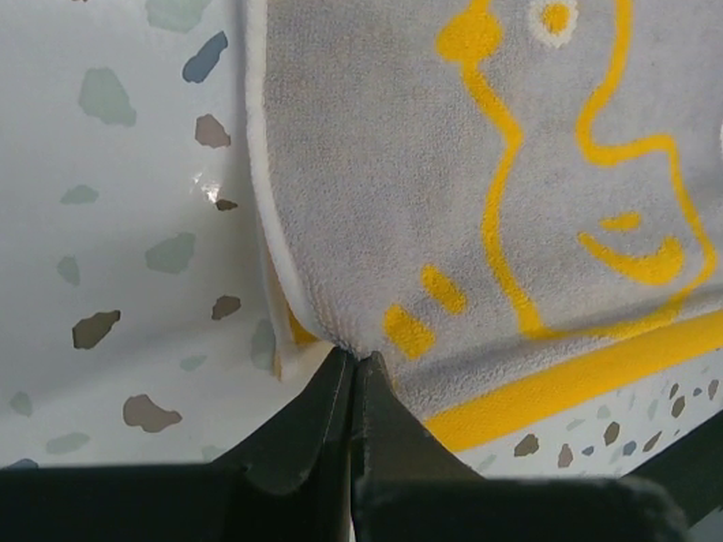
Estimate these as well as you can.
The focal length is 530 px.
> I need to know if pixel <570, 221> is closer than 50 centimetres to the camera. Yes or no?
Yes.
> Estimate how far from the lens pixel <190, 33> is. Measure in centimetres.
Pixel <190, 33> appears at a camera distance of 14.3 centimetres.
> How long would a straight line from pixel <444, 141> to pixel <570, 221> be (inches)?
The direct distance between pixel <444, 141> and pixel <570, 221> works out to 2.6 inches.
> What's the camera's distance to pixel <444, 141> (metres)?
From the viewpoint of this photo, pixel <444, 141> is 0.180 metres away.
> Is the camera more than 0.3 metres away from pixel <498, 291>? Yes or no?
No.
